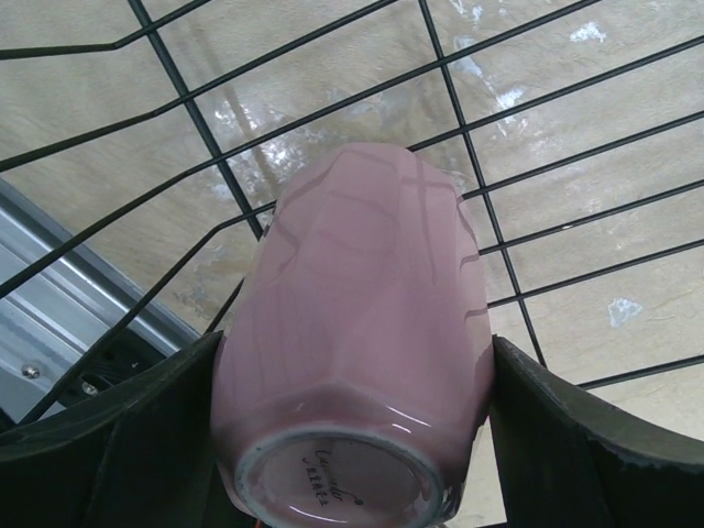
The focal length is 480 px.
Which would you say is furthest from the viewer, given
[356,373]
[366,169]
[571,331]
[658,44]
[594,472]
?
[571,331]

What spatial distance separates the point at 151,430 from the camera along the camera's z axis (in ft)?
0.302

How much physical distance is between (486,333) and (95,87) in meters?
0.203

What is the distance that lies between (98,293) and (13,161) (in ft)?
0.247

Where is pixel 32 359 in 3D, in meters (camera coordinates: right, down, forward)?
(-0.186, 0.056, 0.287)

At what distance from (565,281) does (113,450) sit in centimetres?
21.2

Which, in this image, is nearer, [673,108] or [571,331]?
[673,108]

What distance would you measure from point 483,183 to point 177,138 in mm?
143

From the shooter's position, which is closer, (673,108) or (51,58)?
(673,108)

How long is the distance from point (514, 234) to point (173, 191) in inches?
6.60

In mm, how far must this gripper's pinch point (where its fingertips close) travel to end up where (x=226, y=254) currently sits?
124

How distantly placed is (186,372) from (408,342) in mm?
52

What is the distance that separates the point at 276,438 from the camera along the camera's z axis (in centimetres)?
9.9

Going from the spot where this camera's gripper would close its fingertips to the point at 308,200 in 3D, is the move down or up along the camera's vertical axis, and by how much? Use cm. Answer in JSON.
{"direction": "up", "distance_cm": 4.4}

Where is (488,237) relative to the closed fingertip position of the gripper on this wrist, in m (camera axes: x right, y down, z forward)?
(0.064, -0.038, 0.078)

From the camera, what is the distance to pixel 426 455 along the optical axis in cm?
9.8

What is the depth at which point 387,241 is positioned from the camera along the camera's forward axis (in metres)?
0.128

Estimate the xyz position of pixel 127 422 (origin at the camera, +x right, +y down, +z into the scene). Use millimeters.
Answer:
(-39, 28, 85)

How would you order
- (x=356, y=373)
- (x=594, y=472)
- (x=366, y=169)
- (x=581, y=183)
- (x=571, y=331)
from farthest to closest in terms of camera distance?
(x=571, y=331) > (x=581, y=183) > (x=366, y=169) > (x=356, y=373) > (x=594, y=472)

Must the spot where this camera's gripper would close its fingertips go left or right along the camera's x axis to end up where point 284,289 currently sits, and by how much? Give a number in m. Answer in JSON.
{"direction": "left", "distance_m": 0.018}

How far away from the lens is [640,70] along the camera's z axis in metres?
0.186

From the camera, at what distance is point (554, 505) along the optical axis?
0.081 meters

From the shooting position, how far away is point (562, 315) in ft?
0.785

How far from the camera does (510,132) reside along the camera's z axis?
0.204 meters

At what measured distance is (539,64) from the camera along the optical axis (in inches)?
7.49

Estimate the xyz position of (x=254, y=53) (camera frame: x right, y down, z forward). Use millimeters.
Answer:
(-41, -90, 205)

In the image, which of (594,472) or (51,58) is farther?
(51,58)
